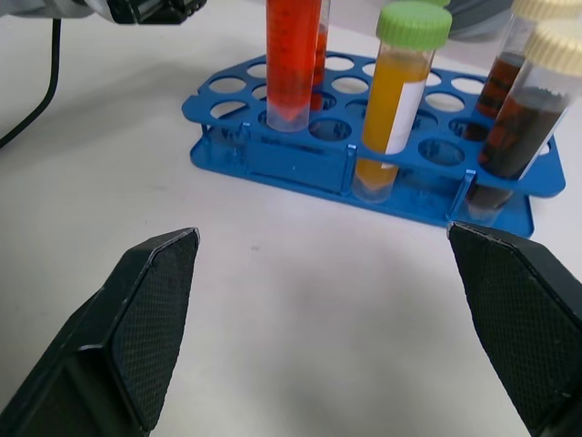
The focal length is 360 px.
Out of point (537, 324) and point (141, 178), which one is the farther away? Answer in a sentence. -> Of point (537, 324) and point (141, 178), the one with the larger depth is point (141, 178).
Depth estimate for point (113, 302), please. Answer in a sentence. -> Judging by eye, point (113, 302) is 0.062 m from the camera.
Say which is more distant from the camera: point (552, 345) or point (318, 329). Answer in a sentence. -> Between point (552, 345) and point (318, 329), the one lying at greater depth is point (318, 329).
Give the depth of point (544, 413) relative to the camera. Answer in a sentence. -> In camera coordinates, point (544, 413) has a depth of 0.064 m.
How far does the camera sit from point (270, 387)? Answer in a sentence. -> From the viewpoint of this photo, point (270, 387) is 0.162 m away.
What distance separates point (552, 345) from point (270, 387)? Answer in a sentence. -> Going straight from point (552, 345) to point (270, 387) covers 0.126 m.
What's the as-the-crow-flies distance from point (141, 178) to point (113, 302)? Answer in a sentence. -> Point (141, 178) and point (113, 302) sit about 0.223 m from each other.
